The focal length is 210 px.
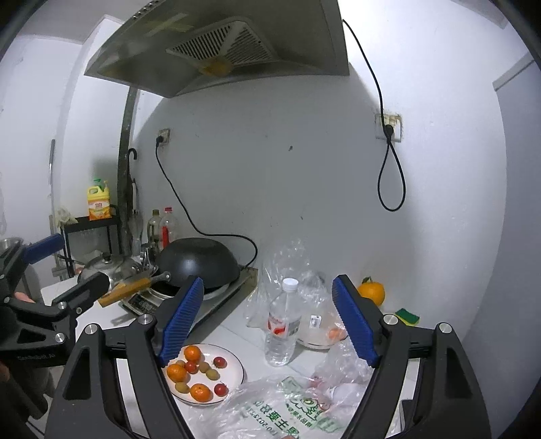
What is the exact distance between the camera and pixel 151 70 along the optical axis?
595mm

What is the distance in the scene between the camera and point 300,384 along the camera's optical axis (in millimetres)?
325

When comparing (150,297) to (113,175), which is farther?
(113,175)

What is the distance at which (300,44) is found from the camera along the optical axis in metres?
0.464

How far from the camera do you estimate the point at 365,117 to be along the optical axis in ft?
1.895

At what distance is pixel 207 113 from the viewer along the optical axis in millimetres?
809

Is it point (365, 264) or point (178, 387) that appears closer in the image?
point (178, 387)

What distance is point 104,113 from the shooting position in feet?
2.825

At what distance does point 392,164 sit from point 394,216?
0.171 metres

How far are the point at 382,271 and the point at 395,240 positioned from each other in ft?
0.382

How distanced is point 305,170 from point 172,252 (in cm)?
51.7

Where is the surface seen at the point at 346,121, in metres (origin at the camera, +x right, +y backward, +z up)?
(0.264, -0.606, 0.331)

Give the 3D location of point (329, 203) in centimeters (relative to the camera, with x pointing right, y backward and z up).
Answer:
(20.5, -67.1, 5.6)

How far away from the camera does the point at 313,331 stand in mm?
468

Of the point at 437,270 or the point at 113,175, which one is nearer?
the point at 437,270

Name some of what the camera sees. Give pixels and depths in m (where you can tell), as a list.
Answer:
- bigger orange (372, 293): 0.538 m
- water bottle (283, 324)
- white plate (237, 363): 0.383 m
- bag-covered bowl (318, 334): 0.462 m
- printed plastic bag (287, 409)
- sponge (407, 315): 0.543 m

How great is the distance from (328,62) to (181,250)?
0.784 m

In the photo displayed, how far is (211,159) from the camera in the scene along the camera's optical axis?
0.826m
